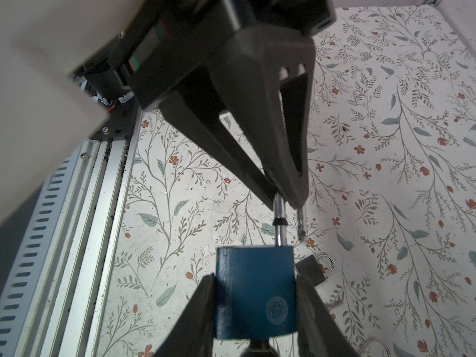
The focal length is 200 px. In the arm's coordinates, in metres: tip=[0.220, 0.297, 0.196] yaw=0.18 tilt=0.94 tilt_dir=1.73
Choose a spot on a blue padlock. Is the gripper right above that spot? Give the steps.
Blue padlock: pixel (255, 297)
Spot straight below the gripper: (251, 283)
Offset right in the image ~ 0.000 m
Offset up in the image ~ -0.004 m
Image right, in the arm's axes = (cos(yaw), sin(yaw)) = (cos(0.18), sin(0.18)) = (0.984, 0.179)
Image up, in the arm's axes = (-sin(yaw), cos(yaw)) = (-0.179, 0.984)
Move = offset right * image right + offset up * image up = 0.000 * (0.984, 0.179) + (-0.004) * (-0.179, 0.984) = (0.001, -0.004) m
New position = tip + move = (0.220, 0.297) + (0.001, -0.004) = (0.221, 0.293) m
Distance to move = sqrt(0.001**2 + (-0.004)**2) = 0.004 m
Lined up (within 0.02 m)? 0.004 < 0.02, so yes
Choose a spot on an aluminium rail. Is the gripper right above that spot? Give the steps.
Aluminium rail: pixel (96, 216)
Spot straight below the gripper: (251, 283)
Offset right in the image ~ -0.225 m
Offset up in the image ~ 0.083 m
Image right, in the arm's axes = (cos(yaw), sin(yaw)) = (cos(0.18), sin(0.18)) = (0.984, 0.179)
Image up, in the arm's axes = (-sin(yaw), cos(yaw)) = (-0.179, 0.984)
Move = offset right * image right + offset up * image up = -0.225 * (0.984, 0.179) + 0.083 * (-0.179, 0.984) = (-0.236, 0.041) m
New position = tip + move = (0.220, 0.297) + (-0.236, 0.041) = (-0.016, 0.338) m
Distance to move = sqrt((-0.236)**2 + 0.041**2) = 0.240 m
Lined up (within 0.02 m)? 0.240 >= 0.02, so no
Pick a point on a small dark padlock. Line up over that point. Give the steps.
Small dark padlock: pixel (312, 268)
Spot straight below the gripper: (251, 283)
Offset right in the image ~ 0.079 m
Offset up in the image ~ 0.014 m
Image right, in the arm's axes = (cos(yaw), sin(yaw)) = (cos(0.18), sin(0.18)) = (0.984, 0.179)
Image up, in the arm's axes = (-sin(yaw), cos(yaw)) = (-0.179, 0.984)
Move = offset right * image right + offset up * image up = 0.079 * (0.984, 0.179) + 0.014 * (-0.179, 0.984) = (0.075, 0.028) m
New position = tip + move = (0.220, 0.297) + (0.075, 0.028) = (0.295, 0.325) m
Distance to move = sqrt(0.075**2 + 0.028**2) = 0.080 m
Lined up to begin with (within 0.02 m)? 0.080 >= 0.02, so no
